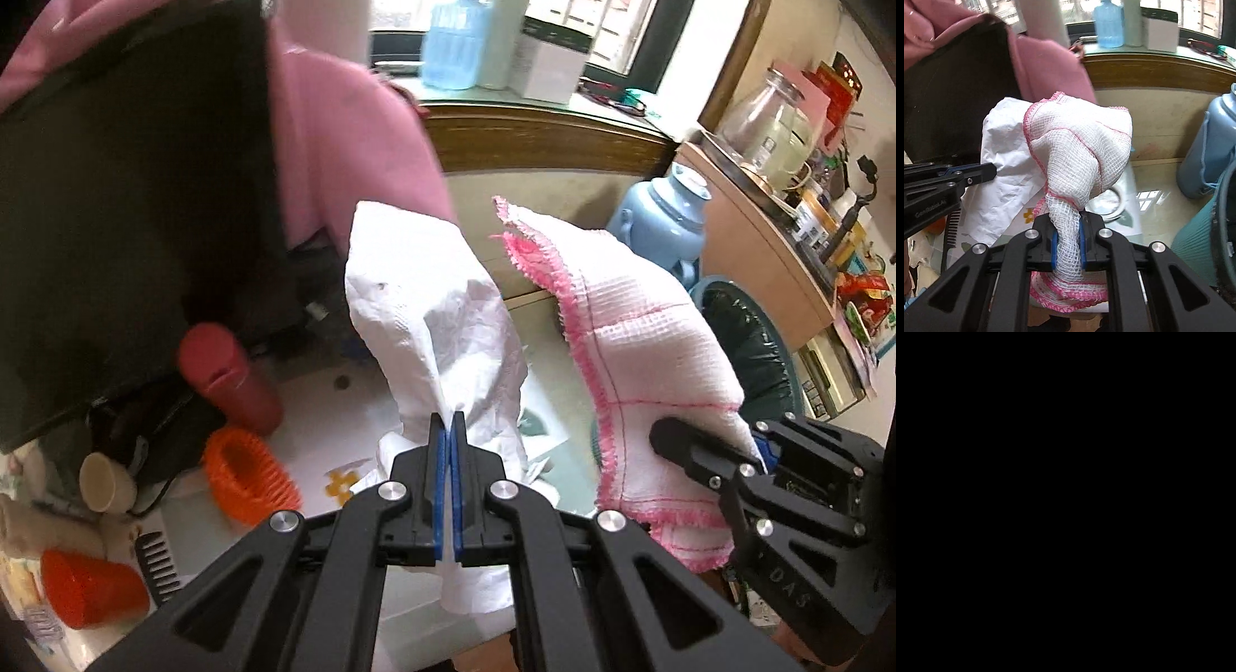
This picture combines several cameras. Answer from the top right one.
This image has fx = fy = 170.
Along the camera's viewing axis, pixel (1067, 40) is 0.339 meters out.
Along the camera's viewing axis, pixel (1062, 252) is 0.080 meters out.
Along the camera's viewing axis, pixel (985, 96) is 0.318 meters out.
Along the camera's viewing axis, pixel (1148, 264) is 0.062 meters out.
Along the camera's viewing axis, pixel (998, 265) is 0.062 meters out.
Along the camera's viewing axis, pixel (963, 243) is 0.379 meters out.
